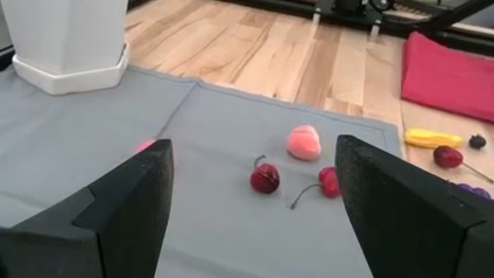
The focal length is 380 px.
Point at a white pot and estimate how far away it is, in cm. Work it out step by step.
Location: (65, 0)
Edge pixels: (6, 18), (123, 16)
Size in pixels = √((123 − 6)² + (18 − 16)²) = 117 px
Physical size ≈ 11.6 cm
Depth = focal length × physical size / size in pixels = 380 × 11.6 / 117 = 37.7 cm
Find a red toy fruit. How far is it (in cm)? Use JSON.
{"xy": [265, 176], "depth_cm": 30.3}
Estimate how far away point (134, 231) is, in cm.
7.3
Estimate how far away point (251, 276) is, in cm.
24.2
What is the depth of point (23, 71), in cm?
41.3
